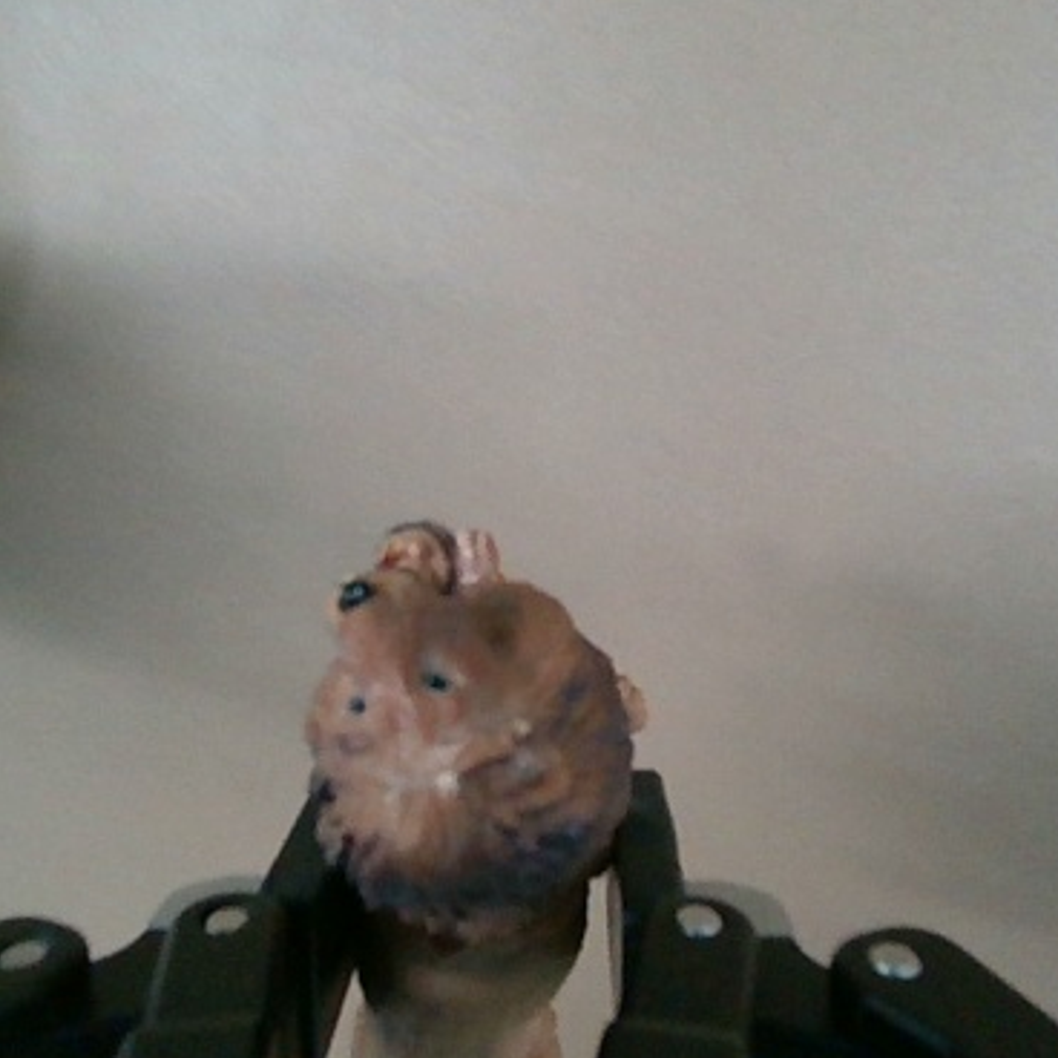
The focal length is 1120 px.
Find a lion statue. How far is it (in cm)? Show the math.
Position in the image: (470, 766)
Opposite edges: (318, 813), (598, 867)
Size in pixels = sqrt((598 - 318)^2 + (867 - 813)^2) = 285 px
Real size: about 2.9 cm
Depth = focal length * real size / size in pixels = 1120 * 2.9 / 285 = 11.4 cm
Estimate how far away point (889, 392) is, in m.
0.289
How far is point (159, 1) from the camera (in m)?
0.315
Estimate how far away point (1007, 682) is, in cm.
29.3
